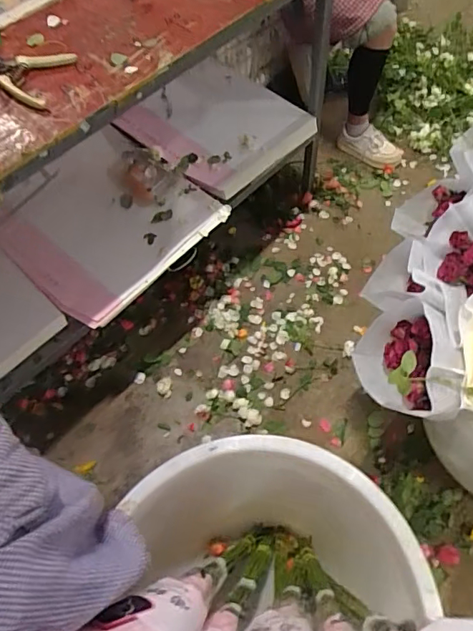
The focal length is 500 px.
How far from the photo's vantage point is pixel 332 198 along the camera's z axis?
1.66m

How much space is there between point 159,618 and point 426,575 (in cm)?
41.4

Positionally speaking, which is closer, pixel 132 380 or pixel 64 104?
pixel 64 104

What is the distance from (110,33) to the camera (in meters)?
0.91

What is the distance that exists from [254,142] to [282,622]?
1.05m

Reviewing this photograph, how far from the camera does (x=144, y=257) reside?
4.011ft

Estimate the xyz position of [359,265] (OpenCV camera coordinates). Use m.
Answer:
(0.390, -0.160, 1.553)

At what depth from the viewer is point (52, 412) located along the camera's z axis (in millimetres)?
1413

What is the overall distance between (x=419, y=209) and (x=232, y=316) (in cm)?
68.7

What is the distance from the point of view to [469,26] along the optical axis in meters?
2.00

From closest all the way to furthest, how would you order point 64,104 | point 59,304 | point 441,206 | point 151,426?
point 64,104
point 441,206
point 59,304
point 151,426

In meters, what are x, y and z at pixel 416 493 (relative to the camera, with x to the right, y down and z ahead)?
(0.453, 0.445, 1.262)

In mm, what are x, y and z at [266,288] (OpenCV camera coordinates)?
(94, -85, 1544)

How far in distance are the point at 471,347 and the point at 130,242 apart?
2.696ft

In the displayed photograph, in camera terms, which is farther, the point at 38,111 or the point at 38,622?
the point at 38,111

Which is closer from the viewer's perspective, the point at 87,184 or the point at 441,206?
the point at 441,206

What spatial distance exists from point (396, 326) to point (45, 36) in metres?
0.82

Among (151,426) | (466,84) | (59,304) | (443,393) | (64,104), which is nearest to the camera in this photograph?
(443,393)

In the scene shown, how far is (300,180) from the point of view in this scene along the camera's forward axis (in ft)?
5.50

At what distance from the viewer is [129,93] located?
32.37 inches

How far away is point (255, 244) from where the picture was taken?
1.63 metres

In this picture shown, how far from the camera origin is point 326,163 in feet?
5.67

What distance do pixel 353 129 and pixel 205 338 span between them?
2.847ft
